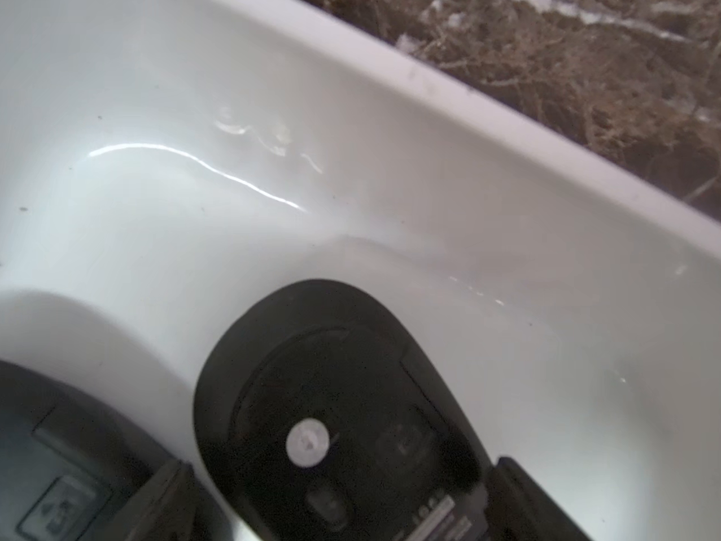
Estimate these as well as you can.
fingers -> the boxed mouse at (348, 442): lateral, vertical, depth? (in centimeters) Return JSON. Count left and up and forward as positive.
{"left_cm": -0.3, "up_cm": 0.9, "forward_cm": 0.3}
